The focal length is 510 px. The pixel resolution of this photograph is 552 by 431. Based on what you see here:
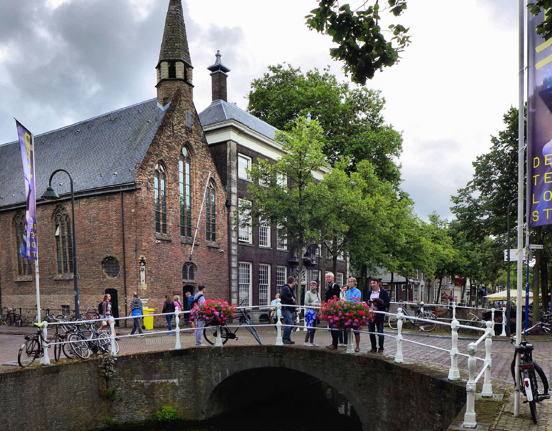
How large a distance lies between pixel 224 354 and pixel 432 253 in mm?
29076

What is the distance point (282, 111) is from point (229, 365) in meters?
28.6

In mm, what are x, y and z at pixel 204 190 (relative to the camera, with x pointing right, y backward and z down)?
(-3806, -26724, -1349)

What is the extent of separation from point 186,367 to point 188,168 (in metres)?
14.6

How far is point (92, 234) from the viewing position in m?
23.8

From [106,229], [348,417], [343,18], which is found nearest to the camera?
[343,18]

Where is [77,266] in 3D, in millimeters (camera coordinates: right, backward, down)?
(-9487, -24044, 2421)

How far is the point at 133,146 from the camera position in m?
24.9

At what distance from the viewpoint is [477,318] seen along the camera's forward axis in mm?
22170

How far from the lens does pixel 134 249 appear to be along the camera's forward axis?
22.7 metres

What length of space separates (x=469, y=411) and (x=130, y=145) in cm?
2188

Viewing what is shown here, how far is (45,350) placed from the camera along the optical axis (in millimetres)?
11428

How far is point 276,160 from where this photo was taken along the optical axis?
31.6m

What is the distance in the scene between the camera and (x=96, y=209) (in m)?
23.8

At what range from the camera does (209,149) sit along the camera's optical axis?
2786cm

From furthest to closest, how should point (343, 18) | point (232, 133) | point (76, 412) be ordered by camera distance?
point (232, 133), point (76, 412), point (343, 18)

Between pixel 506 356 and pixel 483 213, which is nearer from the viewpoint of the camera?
pixel 506 356

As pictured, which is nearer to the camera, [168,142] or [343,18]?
[343,18]

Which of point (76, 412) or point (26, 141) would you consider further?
point (26, 141)

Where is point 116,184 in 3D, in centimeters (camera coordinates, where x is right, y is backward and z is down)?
(-741, -2332, -145)

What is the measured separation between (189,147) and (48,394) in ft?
54.9

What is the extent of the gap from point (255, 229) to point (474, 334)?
14.2 metres

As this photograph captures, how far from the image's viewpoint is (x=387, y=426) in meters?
10.3
